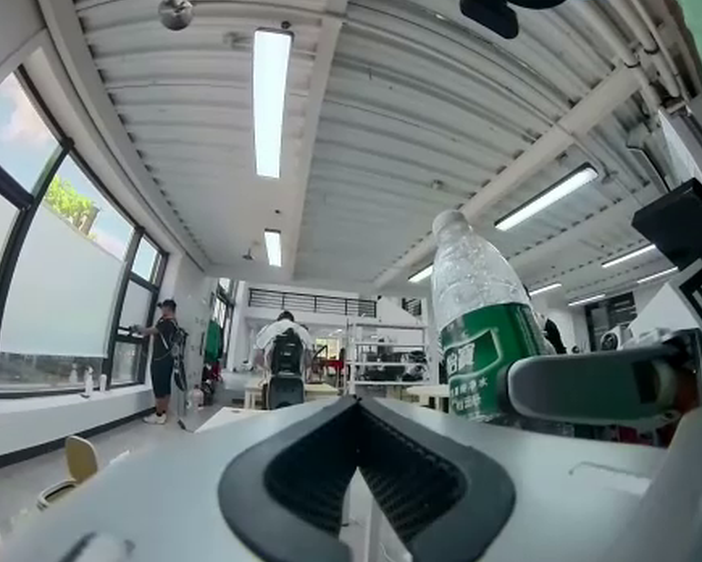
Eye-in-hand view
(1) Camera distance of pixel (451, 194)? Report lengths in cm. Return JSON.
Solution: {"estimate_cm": 254.4}
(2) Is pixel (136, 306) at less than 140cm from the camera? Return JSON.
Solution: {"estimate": false}
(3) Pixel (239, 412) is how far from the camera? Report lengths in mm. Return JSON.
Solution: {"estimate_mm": 1240}
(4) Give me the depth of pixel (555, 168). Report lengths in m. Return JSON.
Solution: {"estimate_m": 1.898}
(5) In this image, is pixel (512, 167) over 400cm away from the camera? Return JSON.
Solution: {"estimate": false}
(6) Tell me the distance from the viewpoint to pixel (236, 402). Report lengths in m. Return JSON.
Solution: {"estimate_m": 3.960}
